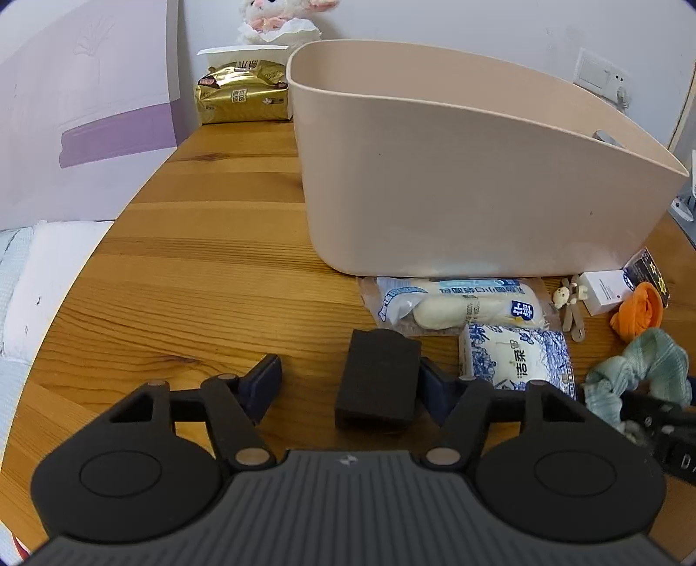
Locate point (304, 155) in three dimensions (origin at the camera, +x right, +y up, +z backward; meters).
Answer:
(-0.020, 0.062, -0.145)

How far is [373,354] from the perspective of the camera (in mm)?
136

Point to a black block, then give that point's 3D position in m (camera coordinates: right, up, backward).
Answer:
[378, 383], at (0.012, -0.040, -0.128)

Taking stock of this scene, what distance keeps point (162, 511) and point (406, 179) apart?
5.55 inches

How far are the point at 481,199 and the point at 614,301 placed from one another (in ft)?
0.481

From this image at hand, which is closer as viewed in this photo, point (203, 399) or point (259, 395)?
point (203, 399)

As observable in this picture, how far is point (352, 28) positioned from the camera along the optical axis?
44.4cm

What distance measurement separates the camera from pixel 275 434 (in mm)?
142

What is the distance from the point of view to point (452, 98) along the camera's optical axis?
274mm

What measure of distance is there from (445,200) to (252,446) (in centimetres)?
12.9

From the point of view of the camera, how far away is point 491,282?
0.609 ft

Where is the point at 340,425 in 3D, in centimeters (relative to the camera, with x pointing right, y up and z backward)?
(-0.3, -6.5, -14.3)

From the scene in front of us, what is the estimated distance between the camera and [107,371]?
0.154 meters

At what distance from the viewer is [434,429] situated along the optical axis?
0.144 meters

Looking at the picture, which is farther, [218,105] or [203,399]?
[218,105]

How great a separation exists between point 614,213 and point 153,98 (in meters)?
0.668

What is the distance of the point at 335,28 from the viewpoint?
44.5 cm

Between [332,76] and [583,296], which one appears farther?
[332,76]
